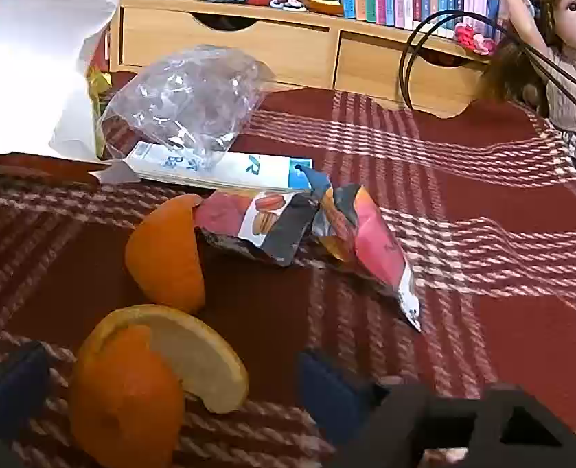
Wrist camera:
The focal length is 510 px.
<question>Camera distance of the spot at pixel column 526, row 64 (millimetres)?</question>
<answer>466 millimetres</answer>
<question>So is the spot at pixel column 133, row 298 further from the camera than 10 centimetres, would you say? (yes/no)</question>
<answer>Yes</answer>
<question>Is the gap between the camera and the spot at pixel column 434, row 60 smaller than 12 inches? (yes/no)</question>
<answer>No</answer>
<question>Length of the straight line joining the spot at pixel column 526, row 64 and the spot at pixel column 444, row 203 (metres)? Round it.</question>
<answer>0.24 metres</answer>
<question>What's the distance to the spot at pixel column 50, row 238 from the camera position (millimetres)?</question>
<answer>231 millimetres</answer>
